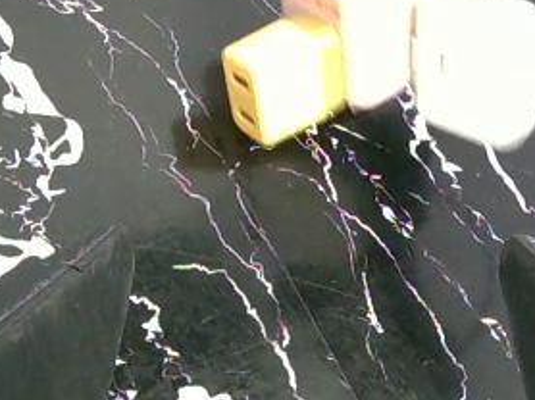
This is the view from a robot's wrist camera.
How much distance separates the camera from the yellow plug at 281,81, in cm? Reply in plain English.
Measured from the camera, the yellow plug at 281,81 is 30.0cm away.
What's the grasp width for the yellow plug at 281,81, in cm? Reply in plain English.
The yellow plug at 281,81 has a width of 5.3cm.
